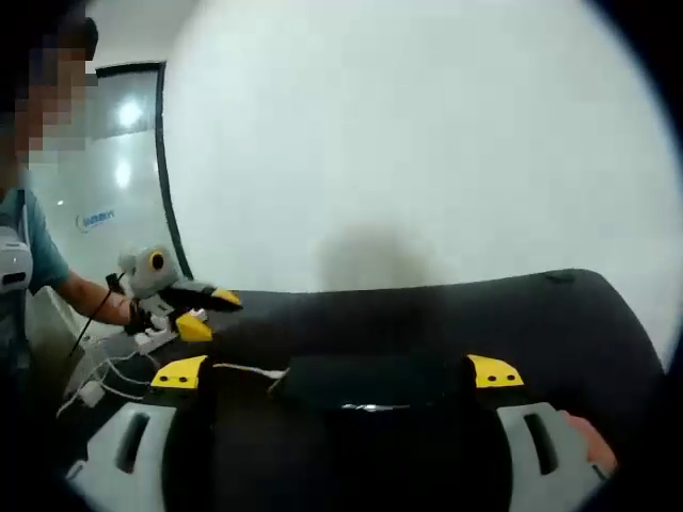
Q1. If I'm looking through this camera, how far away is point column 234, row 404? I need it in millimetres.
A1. Roughly 174 mm.

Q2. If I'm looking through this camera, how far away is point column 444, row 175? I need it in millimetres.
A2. Roughly 281 mm.

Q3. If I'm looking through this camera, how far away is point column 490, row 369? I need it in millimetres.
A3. Roughly 78 mm.

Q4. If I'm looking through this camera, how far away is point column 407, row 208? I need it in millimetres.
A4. Roughly 330 mm.

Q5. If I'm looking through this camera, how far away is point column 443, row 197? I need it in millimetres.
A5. Roughly 293 mm.

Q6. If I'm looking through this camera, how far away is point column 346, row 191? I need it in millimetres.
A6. Roughly 379 mm.

